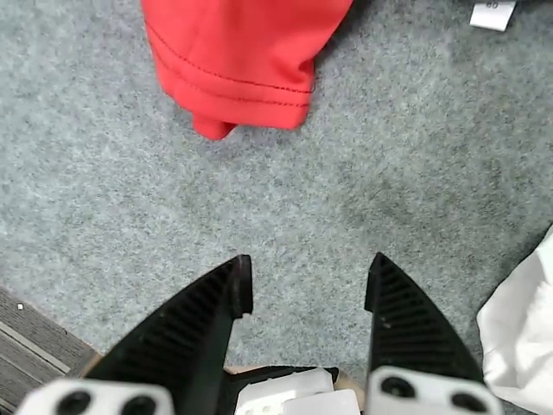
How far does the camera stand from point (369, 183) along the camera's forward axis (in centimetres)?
20.0

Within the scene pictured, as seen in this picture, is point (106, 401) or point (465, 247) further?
point (465, 247)

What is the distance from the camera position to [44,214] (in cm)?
21.7

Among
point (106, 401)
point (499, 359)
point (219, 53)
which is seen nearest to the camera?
point (106, 401)

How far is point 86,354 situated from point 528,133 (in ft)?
4.629

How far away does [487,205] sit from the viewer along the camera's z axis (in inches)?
7.94

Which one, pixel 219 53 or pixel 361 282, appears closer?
pixel 219 53

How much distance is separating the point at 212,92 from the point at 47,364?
147.8 cm

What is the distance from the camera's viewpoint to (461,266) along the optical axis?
8.40 inches

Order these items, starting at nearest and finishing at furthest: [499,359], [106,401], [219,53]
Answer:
1. [106,401]
2. [219,53]
3. [499,359]

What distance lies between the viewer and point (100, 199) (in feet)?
0.692

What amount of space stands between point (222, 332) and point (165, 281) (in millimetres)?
125

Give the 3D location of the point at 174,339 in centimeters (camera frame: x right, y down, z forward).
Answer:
(-2.1, 3.2, 9.2)

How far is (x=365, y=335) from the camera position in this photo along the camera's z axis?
228mm

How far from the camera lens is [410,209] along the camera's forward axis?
204mm

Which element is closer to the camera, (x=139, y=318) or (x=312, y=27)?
(x=312, y=27)

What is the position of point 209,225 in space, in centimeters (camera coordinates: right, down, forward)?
(-3.1, 1.2, 21.1)

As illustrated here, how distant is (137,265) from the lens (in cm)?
22.2

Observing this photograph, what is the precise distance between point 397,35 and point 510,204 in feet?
0.337

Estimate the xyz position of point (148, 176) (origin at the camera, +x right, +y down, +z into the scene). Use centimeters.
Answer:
(-6.2, -1.4, 20.5)

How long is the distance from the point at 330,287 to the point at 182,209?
9.2cm

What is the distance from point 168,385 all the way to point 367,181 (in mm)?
148

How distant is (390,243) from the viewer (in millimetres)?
210
